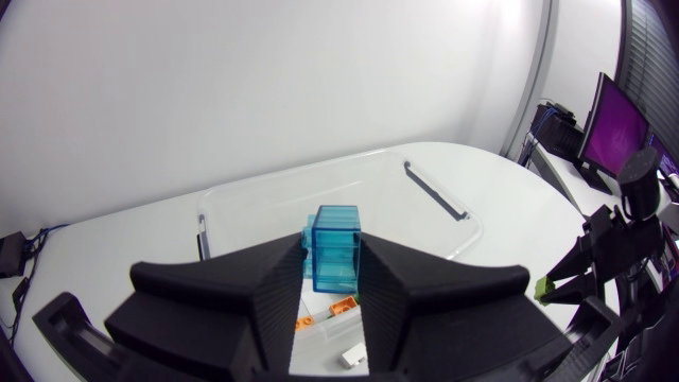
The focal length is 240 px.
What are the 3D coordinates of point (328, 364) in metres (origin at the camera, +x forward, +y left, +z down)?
(0.245, 0.002, 0.253)

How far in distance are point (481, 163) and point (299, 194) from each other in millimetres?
675

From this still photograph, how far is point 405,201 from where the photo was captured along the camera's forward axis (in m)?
0.343

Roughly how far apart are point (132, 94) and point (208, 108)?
0.166 m

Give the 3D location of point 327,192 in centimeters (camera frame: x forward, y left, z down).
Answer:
(32.1, 0.3, 2.6)

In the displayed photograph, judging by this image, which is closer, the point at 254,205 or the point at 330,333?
the point at 330,333

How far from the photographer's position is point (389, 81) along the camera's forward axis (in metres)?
0.597

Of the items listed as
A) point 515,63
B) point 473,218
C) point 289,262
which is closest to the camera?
point 289,262

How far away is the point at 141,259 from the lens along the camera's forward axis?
1.076 feet

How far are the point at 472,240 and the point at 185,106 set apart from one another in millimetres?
507

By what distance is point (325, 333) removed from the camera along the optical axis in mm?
143

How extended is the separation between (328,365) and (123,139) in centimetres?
53.6

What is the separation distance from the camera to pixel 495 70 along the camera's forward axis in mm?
802

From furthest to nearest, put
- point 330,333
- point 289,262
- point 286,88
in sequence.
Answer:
1. point 286,88
2. point 330,333
3. point 289,262

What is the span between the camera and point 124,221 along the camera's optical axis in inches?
15.16

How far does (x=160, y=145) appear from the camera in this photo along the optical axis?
406mm

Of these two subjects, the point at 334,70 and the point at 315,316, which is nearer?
the point at 315,316

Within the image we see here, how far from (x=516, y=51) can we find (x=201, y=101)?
132.7 cm

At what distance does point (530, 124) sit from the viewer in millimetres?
1016

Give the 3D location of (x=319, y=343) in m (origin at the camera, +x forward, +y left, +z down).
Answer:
(0.143, 0.007, 0.123)

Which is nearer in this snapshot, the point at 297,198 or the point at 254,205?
the point at 254,205

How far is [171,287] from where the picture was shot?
3.6cm

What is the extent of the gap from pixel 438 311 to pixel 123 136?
1.782ft
